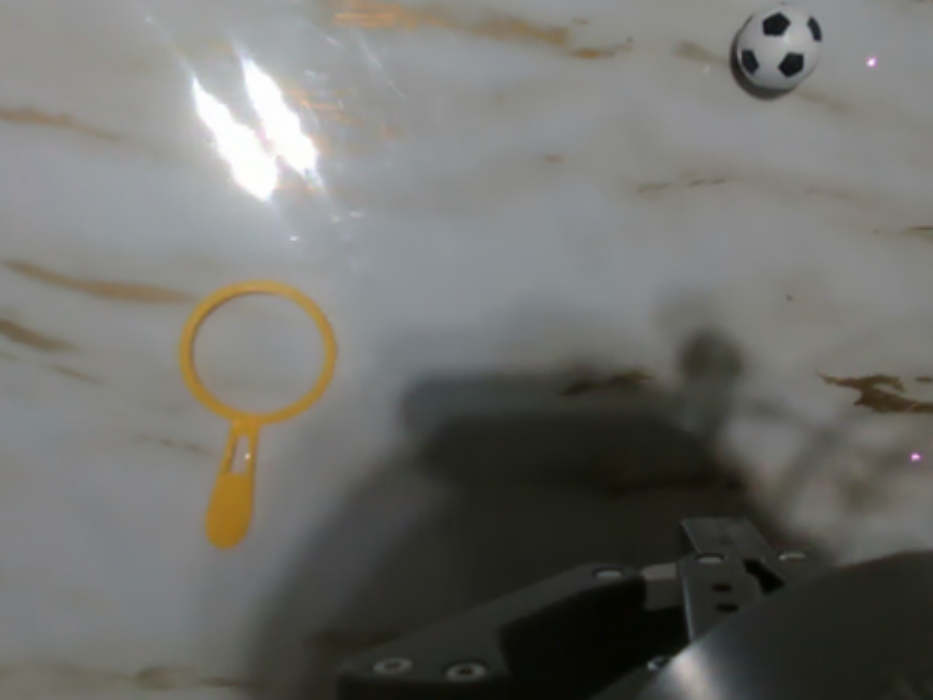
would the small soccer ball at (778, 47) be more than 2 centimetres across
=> Yes.
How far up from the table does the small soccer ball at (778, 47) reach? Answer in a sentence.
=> As it sits, the small soccer ball at (778, 47) is 3.2 centimetres tall.
